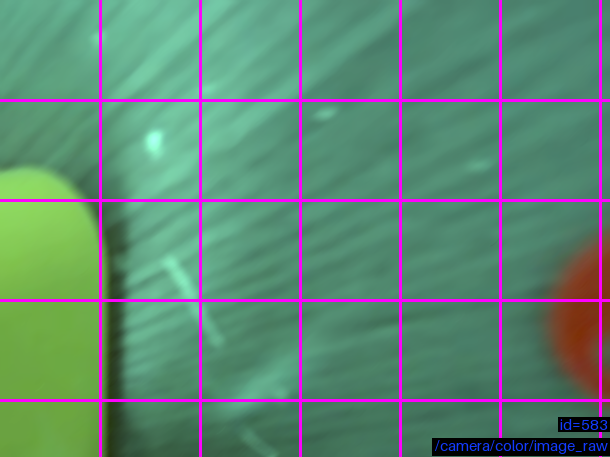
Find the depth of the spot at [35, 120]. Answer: 77mm
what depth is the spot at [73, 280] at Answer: 70mm
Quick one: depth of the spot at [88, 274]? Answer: 73mm
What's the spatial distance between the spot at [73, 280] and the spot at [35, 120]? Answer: 29mm
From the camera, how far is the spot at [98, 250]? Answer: 75mm
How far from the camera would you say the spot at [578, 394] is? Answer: 61mm
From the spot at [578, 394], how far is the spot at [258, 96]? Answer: 49mm
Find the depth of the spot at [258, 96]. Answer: 65mm
